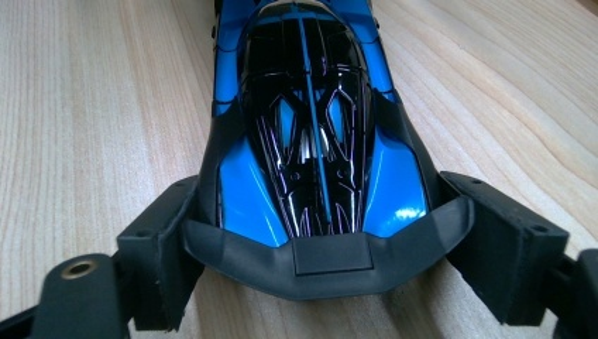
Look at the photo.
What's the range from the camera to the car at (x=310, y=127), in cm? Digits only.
7.9

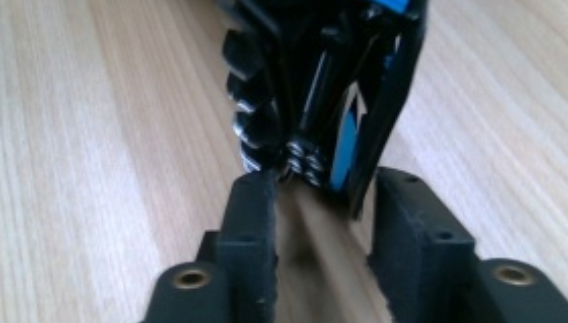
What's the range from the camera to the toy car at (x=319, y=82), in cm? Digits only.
8.4

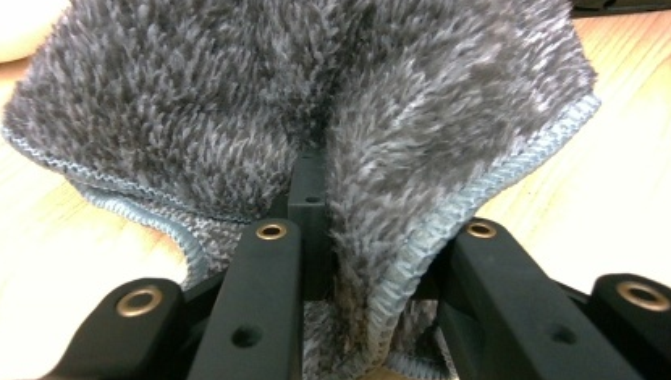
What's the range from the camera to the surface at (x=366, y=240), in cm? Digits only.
7.7

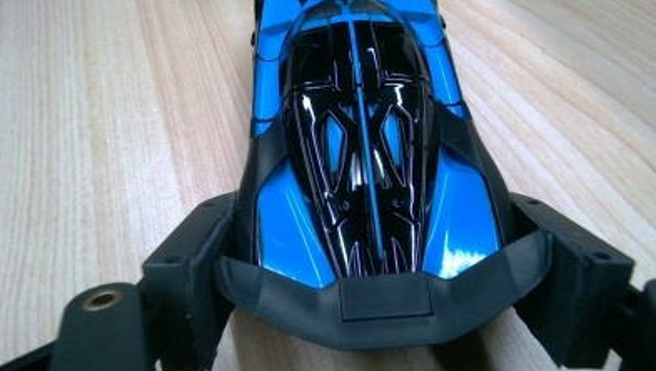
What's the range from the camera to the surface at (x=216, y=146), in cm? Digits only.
13.1

